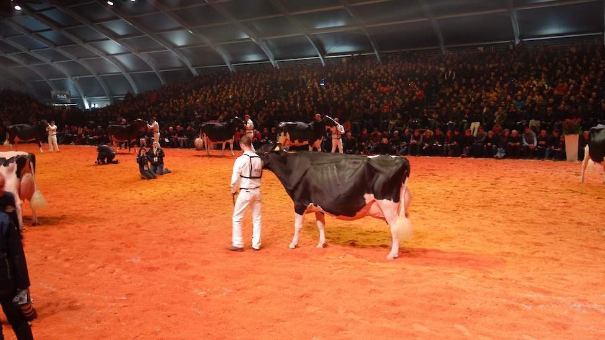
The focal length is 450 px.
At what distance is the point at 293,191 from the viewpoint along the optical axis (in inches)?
280

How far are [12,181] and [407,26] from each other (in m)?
24.7

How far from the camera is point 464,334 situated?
13.4 feet

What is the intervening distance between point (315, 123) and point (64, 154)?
1359cm

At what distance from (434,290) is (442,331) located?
999 millimetres

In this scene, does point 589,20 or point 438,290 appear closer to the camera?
point 438,290

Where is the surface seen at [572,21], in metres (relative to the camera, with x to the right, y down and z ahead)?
(14.65, -8.04, 24.25)

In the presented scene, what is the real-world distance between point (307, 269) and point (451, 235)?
2996mm

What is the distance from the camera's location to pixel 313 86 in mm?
27531

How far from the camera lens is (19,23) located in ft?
123

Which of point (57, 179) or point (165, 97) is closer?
point (57, 179)

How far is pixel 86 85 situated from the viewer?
156ft

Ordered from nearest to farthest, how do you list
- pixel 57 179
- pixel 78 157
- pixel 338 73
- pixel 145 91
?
pixel 57 179 → pixel 78 157 → pixel 338 73 → pixel 145 91

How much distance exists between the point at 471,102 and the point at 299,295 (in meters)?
18.4

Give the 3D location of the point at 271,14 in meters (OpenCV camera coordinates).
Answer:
(-2.04, -10.38, 29.81)

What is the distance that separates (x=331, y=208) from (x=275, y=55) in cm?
3006

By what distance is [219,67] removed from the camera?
38719mm

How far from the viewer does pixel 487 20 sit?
83.7 feet

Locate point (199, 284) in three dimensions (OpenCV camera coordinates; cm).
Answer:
(-130, 144, 565)

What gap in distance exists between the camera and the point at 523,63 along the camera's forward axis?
22.1 m

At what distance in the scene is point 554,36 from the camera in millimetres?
25125

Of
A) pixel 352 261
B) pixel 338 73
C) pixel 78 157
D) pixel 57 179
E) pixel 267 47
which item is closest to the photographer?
pixel 352 261
